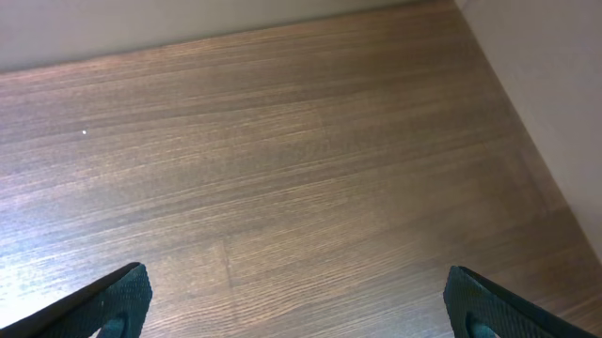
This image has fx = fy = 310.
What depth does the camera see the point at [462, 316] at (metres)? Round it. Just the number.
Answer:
0.09
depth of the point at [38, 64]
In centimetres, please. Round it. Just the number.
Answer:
39
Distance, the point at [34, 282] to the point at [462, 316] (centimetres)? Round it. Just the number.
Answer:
41
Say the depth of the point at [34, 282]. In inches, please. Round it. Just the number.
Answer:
13
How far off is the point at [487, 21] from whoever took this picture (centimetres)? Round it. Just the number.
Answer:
49
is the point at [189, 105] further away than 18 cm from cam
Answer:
Yes
